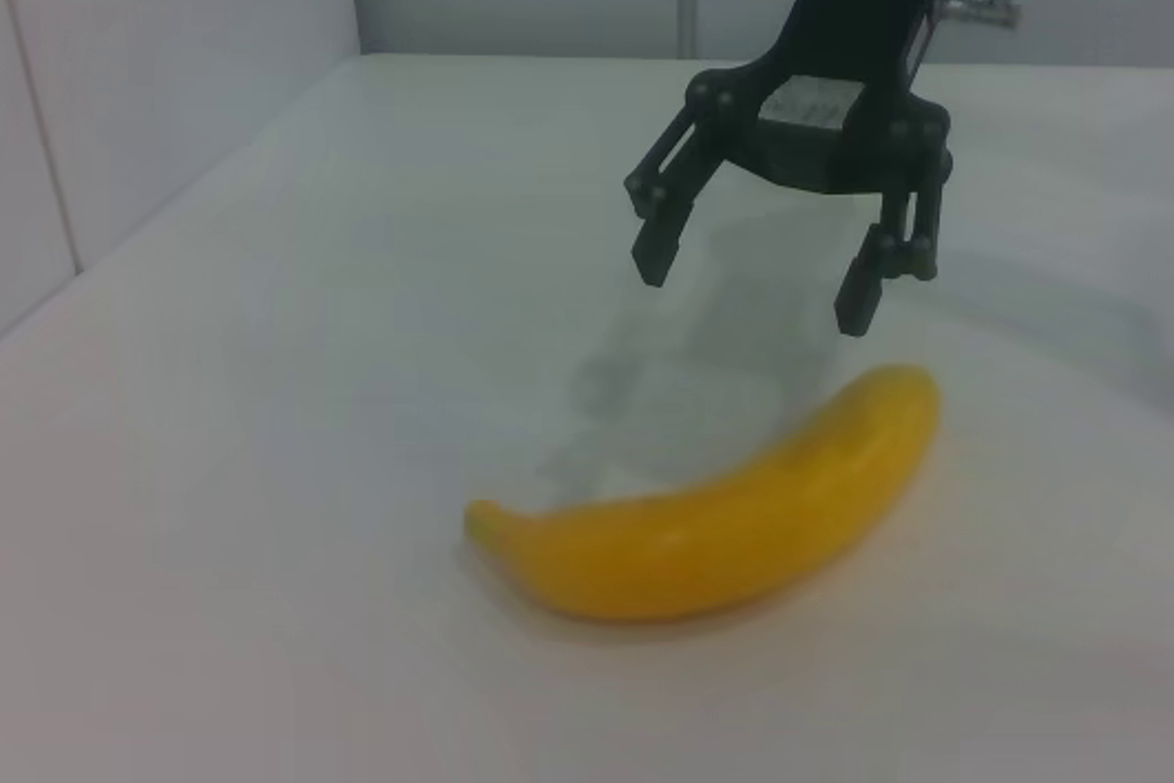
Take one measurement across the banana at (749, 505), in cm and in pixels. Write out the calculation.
Real size ≈ 15.0 cm
Endpoints: (516, 582), (927, 447)
Apparent size = √((927 − 516)² + (582 − 447)²) = 433 px
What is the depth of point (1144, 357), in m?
0.535
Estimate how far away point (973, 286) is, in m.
0.597
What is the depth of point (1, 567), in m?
0.473
